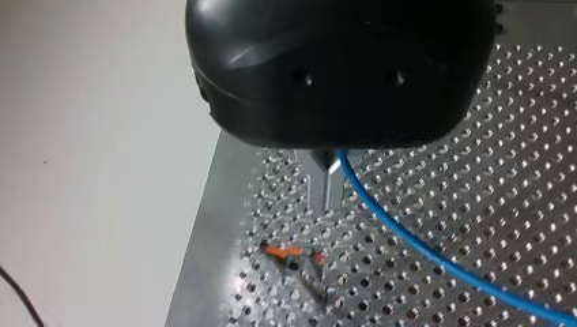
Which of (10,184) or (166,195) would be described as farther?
(10,184)

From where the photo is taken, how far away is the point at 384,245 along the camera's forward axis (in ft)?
1.220

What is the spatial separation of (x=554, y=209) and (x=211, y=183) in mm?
320

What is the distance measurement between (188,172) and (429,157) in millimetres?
251

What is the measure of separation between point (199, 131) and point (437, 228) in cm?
27.6

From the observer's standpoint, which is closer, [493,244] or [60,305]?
[493,244]

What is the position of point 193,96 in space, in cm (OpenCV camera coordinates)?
(-11.8, -9.3, 49.9)

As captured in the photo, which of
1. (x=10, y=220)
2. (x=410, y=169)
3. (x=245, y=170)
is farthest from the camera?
(x=10, y=220)

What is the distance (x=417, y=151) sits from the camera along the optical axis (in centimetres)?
40.7

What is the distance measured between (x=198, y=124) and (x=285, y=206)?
0.155 metres

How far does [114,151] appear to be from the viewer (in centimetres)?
47.7

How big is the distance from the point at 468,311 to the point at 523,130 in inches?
7.18

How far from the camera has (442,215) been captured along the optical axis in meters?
0.375

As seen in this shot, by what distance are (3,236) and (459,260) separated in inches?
18.36

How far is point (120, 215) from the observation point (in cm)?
43.6

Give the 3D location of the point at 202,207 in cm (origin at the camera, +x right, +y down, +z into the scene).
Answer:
(-9.1, 3.5, 41.9)

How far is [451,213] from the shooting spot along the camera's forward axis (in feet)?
1.232

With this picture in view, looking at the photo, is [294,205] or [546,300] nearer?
[546,300]

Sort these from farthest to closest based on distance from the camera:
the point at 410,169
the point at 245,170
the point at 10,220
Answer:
the point at 10,220 > the point at 245,170 > the point at 410,169

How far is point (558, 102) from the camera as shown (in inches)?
15.95

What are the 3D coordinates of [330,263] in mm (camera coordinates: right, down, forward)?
(34, 82, 373)

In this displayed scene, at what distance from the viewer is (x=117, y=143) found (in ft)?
1.579

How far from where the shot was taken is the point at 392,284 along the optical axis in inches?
14.09
